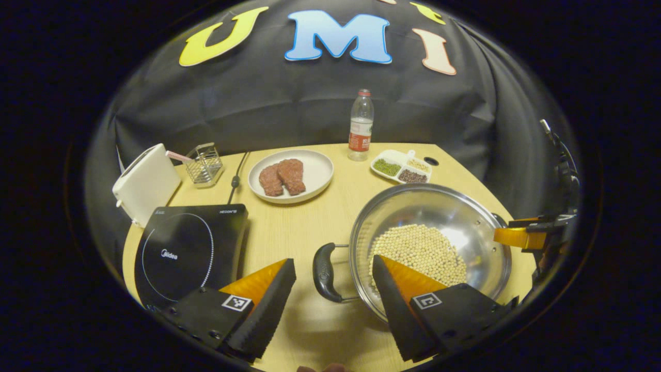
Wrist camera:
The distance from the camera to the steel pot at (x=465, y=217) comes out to 22 centimeters.
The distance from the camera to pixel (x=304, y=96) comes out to 41 centimeters.
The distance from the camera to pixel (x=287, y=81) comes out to 36 centimeters.
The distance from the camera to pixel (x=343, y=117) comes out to 48 centimeters.
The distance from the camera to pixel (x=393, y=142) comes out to 55 centimeters.
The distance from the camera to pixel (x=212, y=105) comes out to 34 centimeters.
